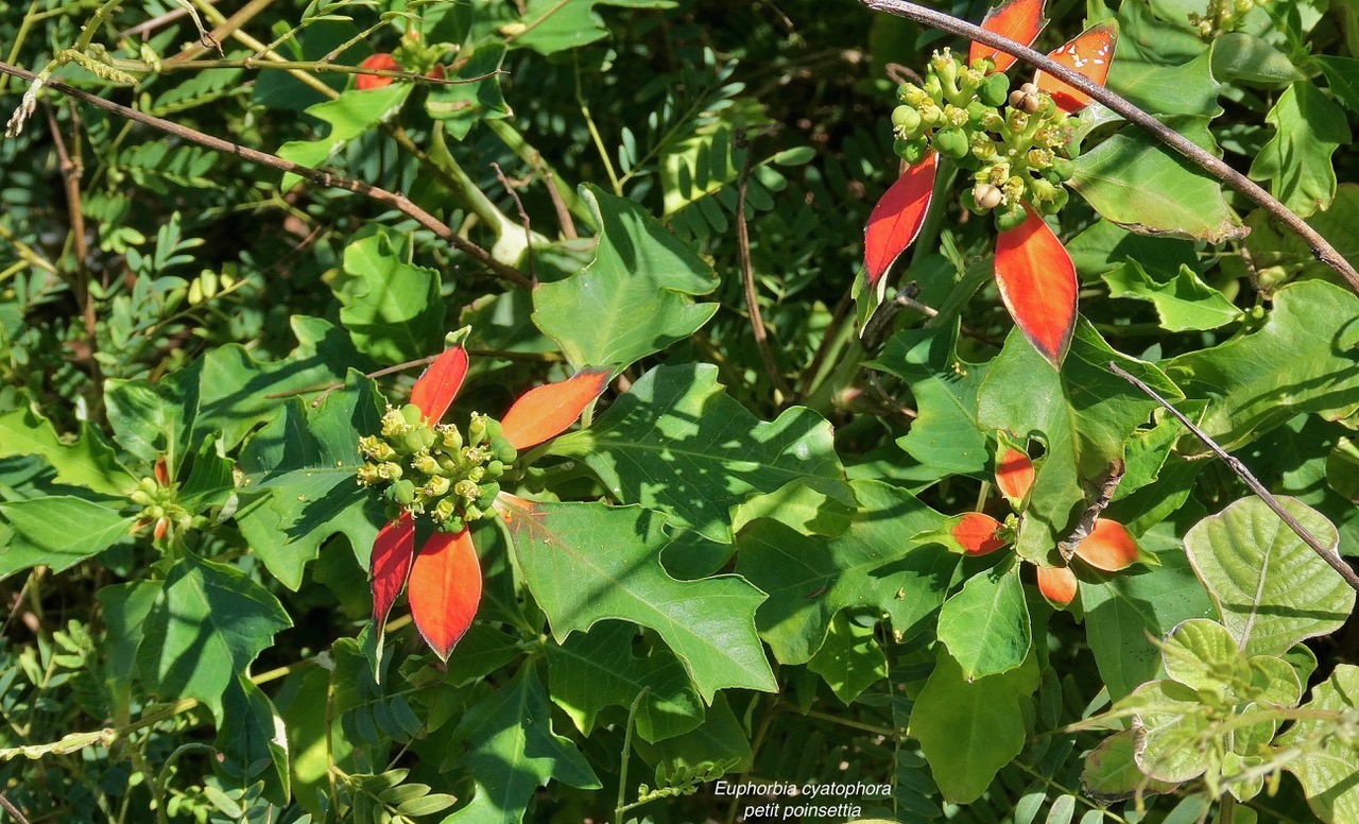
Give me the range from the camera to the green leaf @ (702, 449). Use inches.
14.9
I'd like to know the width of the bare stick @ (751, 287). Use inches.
0.1
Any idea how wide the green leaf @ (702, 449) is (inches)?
1.5
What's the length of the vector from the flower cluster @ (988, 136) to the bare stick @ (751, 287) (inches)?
4.8
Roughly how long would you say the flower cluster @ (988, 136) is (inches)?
1.6
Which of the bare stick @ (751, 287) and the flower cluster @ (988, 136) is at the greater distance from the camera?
bare stick
